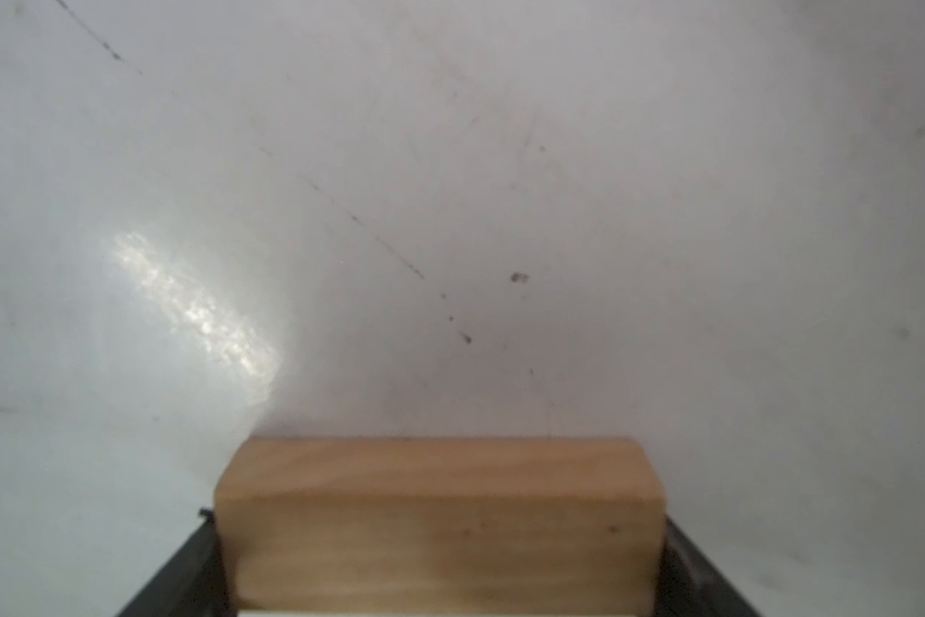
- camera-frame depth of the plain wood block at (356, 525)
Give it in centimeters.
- That's 8 cm.
